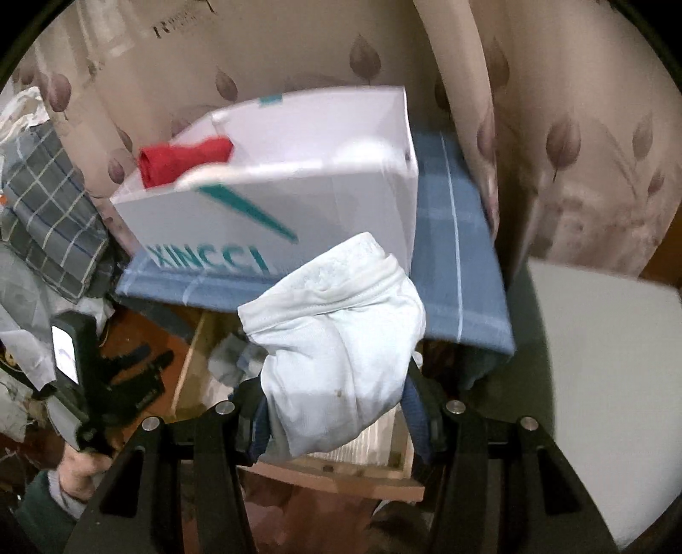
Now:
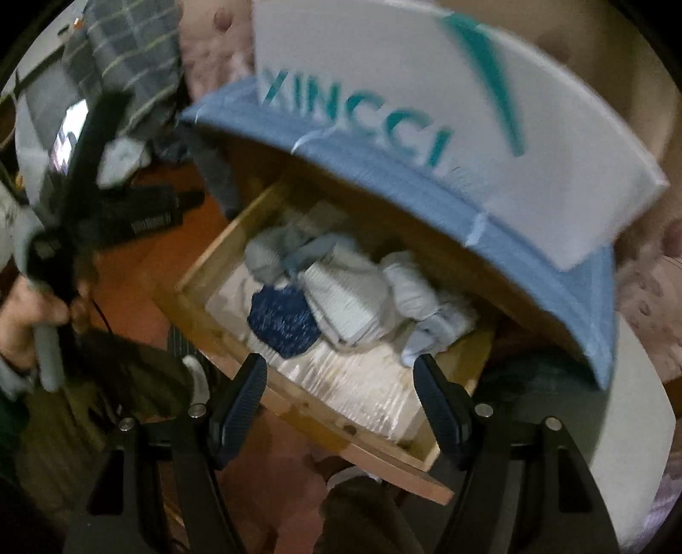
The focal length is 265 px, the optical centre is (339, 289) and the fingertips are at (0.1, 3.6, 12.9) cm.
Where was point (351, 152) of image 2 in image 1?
[218, 286]
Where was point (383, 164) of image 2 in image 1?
[241, 284]
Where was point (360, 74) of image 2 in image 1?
[191, 235]
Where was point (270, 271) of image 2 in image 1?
[230, 376]
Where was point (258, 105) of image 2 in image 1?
[159, 268]
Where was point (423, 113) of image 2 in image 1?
[234, 244]
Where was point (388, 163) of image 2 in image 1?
[245, 281]
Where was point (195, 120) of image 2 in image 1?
[127, 295]
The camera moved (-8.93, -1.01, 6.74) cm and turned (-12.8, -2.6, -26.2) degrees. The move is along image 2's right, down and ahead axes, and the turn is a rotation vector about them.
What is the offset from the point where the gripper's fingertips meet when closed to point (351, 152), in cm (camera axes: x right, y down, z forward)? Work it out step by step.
Match in image 1: (218, 286)
Lens distortion: too large to triangulate
Estimated depth ≈ 16.6 cm
Right of the camera ≈ 0.8 cm
Down from the camera ≈ -9.5 cm
Offset = (right, down, depth) - fingertips = (0.8, -9.5, 16.6) - (0.1, 3.6, 12.9) = (0.7, -13.1, 3.7) cm
Would the fingertips close on that exact spot? no
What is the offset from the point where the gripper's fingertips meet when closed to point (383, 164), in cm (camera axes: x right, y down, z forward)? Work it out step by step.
Match in image 1: (241, 284)
Lens distortion: too large to triangulate
Estimated depth ≈ 16.3 cm
Right of the camera ≈ 3.0 cm
Down from the camera ≈ -8.5 cm
Offset = (right, down, depth) - fingertips = (3.0, -8.5, 16.3) - (0.1, 3.6, 12.9) = (2.9, -12.1, 3.4) cm
Would the fingertips close on that exact spot? no
